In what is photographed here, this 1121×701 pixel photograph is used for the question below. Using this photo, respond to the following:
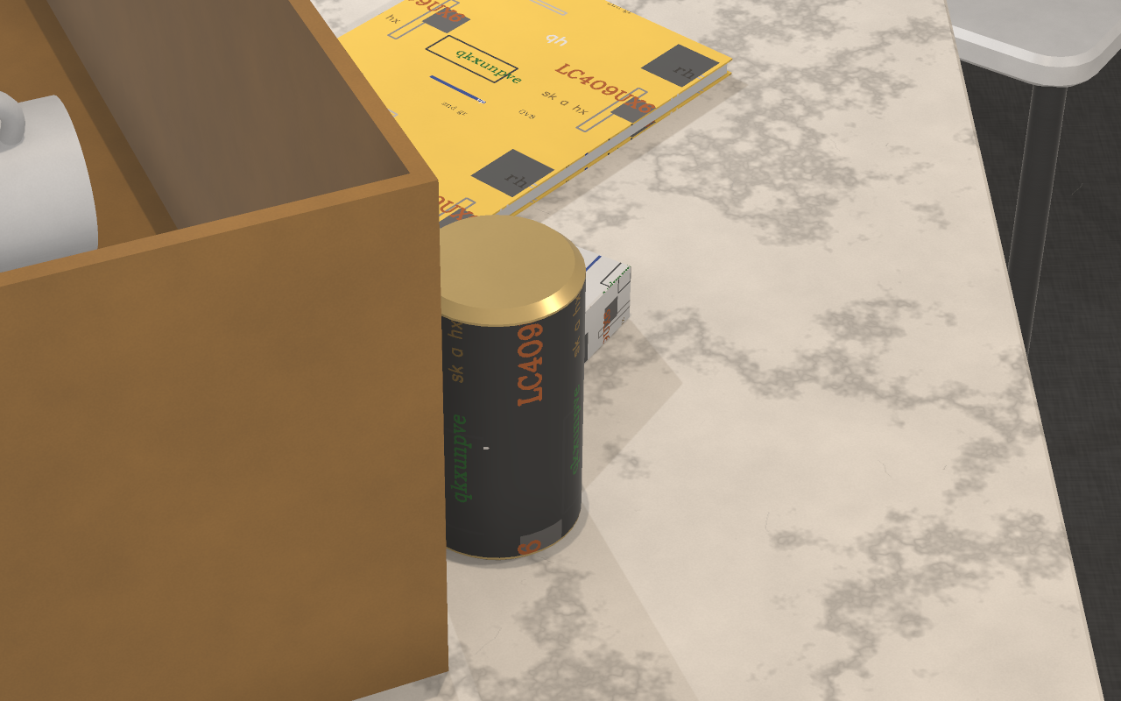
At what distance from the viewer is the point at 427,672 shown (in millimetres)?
1017

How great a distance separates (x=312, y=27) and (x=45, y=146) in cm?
24.7

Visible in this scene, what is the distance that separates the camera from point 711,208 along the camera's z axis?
1254 millimetres

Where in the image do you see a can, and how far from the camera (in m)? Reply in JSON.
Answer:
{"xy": [511, 385], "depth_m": 1.010}

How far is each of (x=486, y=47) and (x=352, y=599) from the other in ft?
1.42

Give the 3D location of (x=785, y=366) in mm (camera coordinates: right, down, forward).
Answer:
(94, 7, 1164)

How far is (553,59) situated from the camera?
4.375 ft

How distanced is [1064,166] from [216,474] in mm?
2140

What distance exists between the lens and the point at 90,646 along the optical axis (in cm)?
94.0

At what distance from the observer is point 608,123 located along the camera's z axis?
129.1 centimetres

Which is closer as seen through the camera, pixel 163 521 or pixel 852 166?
pixel 163 521

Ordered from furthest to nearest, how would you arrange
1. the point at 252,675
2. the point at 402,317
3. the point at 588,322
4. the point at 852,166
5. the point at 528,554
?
the point at 852,166 → the point at 588,322 → the point at 528,554 → the point at 252,675 → the point at 402,317

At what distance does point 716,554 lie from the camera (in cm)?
107.3

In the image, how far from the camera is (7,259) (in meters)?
1.17

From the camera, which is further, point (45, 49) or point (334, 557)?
point (45, 49)

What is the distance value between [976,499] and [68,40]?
0.52 metres

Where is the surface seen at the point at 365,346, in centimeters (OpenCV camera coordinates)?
(-6.4, -0.1, 91.3)

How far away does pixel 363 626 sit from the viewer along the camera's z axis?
989 mm
